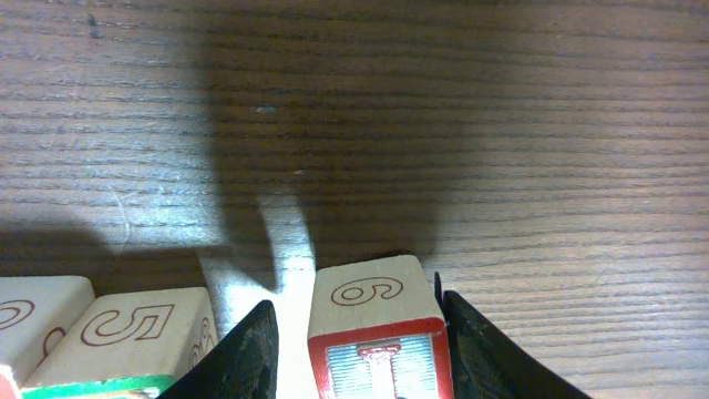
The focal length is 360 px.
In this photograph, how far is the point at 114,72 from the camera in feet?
0.258

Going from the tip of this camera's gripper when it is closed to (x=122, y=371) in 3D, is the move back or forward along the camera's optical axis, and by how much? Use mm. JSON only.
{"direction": "back", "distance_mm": 20}

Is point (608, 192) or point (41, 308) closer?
point (41, 308)

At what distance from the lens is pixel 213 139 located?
0.087 meters

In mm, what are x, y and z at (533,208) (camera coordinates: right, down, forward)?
(54, 3, 106)

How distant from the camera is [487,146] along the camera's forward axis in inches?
3.81

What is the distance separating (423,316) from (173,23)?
8.4 centimetres

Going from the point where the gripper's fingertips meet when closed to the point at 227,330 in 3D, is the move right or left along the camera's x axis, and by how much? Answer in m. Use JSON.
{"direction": "left", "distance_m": 0.037}

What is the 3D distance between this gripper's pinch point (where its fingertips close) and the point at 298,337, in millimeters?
26

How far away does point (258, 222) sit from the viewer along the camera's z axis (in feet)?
0.316

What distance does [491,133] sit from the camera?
0.313 ft

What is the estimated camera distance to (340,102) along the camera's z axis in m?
0.088

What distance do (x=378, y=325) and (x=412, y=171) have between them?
0.041 m

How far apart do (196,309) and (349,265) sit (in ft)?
0.139

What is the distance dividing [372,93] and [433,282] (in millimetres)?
61

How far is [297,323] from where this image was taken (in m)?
0.111

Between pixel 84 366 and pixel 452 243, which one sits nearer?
pixel 84 366

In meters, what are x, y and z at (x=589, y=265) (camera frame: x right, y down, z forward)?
(0.078, 0.022, 0.117)

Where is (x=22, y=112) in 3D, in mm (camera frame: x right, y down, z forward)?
(-73, -19, 79)

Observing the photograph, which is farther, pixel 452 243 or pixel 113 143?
pixel 452 243

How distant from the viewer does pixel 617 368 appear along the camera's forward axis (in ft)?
0.454

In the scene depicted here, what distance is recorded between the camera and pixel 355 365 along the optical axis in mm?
81

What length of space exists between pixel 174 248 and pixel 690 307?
0.177 m

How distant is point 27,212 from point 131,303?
33 mm

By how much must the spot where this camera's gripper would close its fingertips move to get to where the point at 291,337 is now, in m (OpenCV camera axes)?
(-0.018, 0.009, 0.017)
